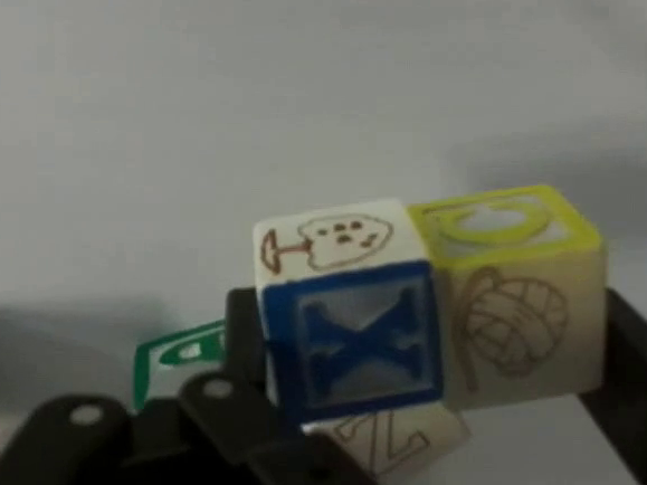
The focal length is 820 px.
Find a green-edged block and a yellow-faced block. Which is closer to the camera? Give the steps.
Green-edged block: at (182, 354), depth ≈ 19.7 cm
Yellow-faced block: at (515, 245), depth ≈ 14.3 cm
Compare the depths: 14.3 < 19.7
Closer to the camera: yellow-faced block
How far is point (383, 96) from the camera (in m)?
0.189
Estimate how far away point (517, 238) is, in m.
0.145
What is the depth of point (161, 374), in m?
0.192
